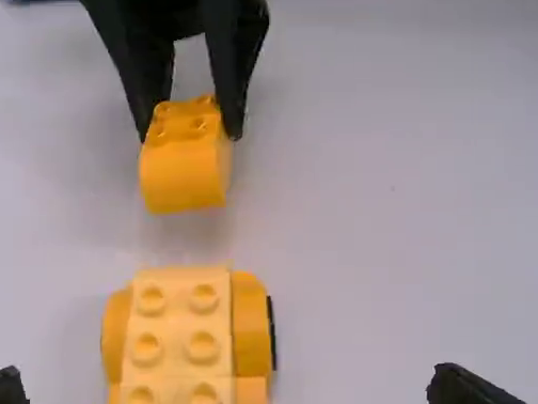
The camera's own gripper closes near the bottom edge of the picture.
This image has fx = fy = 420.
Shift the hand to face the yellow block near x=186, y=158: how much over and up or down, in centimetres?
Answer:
1.5 to the left / 3.1 up
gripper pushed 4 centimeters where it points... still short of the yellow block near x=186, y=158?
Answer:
Yes.
